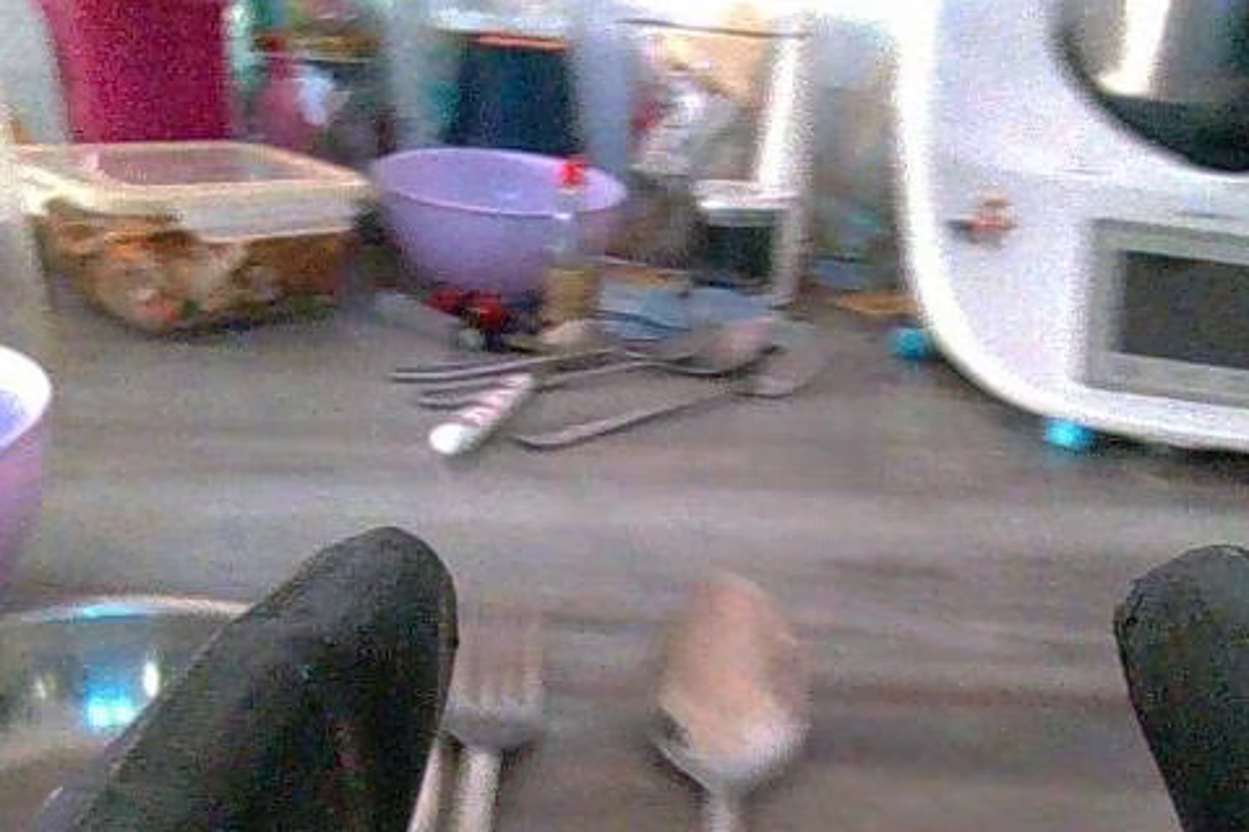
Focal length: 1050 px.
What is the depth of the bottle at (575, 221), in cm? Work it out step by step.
Actual size ≈ 7.9 cm
Endpoints: (568, 318), (581, 160)
Size in the image = √((581 - 568)² + (318 - 160)²) = 159 px
Depth = focal length · actual size / size in the image = 1050 · 7.9 / 159 = 52.2 cm
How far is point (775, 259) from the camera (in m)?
0.633
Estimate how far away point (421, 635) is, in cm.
9.2
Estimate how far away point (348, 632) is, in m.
0.078
